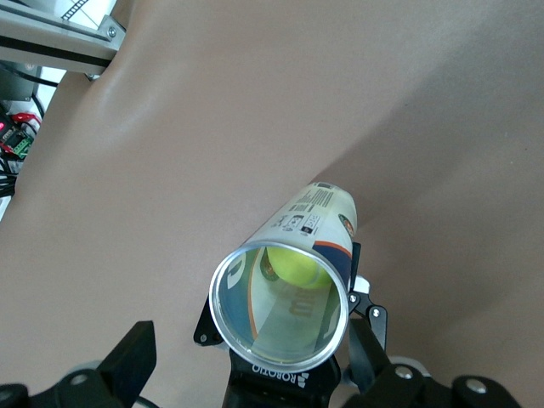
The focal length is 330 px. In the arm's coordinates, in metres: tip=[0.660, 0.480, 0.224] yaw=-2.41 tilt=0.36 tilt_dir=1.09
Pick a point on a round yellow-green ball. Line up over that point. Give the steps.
Round yellow-green ball: pixel (293, 263)
Where the gripper would land: (287, 274)
Offset right in the picture ~ 0.005 m
Offset up in the picture ~ 0.008 m
Picture right, in the arm's axes = (cos(yaw), sin(yaw)) = (cos(-2.41), sin(-2.41)) = (-0.744, -0.668)
Picture up, in the arm's axes = (-sin(yaw), cos(yaw)) = (0.668, -0.744)
Move = offset right * picture right + offset up * picture up = 0.005 * (-0.744, -0.668) + 0.008 * (0.668, -0.744) = (0.002, -0.009) m
Target = tip + move = (0.660, 0.480) + (0.002, -0.009) = (0.662, 0.471) m
Distance to move = sqrt(0.002**2 + (-0.009)**2) = 0.009 m
Already lined up (within 0.02 m)? 0.009 < 0.02, so yes
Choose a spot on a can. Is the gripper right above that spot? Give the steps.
Can: pixel (280, 306)
Where the gripper would land: (287, 274)
Offset right in the picture ~ 0.002 m
Offset up in the picture ~ -0.013 m
Picture right, in the arm's axes = (cos(yaw), sin(yaw)) = (cos(-2.41), sin(-2.41)) = (-0.744, -0.668)
Picture up, in the arm's axes = (-sin(yaw), cos(yaw)) = (0.668, -0.744)
Move = offset right * picture right + offset up * picture up = 0.002 * (-0.744, -0.668) + (-0.013) * (0.668, -0.744) = (-0.010, 0.008) m
Target = tip + move = (0.660, 0.480) + (-0.010, 0.008) = (0.650, 0.488) m
Distance to move = sqrt((-0.010)**2 + 0.008**2) = 0.013 m
Lined up (within 0.02 m)? 0.013 < 0.02, so yes
